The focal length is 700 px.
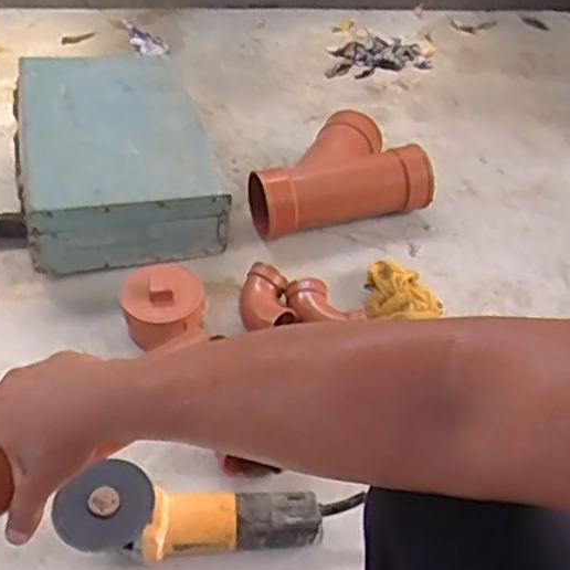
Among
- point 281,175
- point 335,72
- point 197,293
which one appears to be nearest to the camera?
point 197,293

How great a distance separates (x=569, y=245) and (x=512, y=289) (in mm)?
134

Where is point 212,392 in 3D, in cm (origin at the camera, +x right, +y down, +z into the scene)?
(-4.2, 6.2, 40.7)

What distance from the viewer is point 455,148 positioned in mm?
1271

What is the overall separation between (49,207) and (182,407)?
0.627 m

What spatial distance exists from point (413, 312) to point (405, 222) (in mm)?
222

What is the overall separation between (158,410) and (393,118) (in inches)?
40.35

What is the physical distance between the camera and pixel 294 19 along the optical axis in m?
1.573

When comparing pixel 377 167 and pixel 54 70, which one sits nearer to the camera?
pixel 377 167

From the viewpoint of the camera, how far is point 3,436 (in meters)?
0.476

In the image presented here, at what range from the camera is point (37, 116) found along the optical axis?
1129 mm

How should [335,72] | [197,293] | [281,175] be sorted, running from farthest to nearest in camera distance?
[335,72] → [281,175] → [197,293]

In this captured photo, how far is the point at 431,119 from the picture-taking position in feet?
4.332

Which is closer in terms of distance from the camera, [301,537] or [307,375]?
[307,375]

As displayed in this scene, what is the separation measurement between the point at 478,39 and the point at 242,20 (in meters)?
0.529

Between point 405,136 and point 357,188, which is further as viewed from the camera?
point 405,136

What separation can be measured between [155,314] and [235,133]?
52.1 centimetres

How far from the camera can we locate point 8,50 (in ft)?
5.089

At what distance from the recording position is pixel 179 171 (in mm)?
1050

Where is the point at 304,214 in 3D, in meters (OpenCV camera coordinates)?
(0.030, -0.110, 1.084)

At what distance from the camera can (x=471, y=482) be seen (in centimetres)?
34.5

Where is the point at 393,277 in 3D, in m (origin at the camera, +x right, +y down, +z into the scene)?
(0.154, -0.010, 0.983)

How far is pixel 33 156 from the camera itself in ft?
3.349
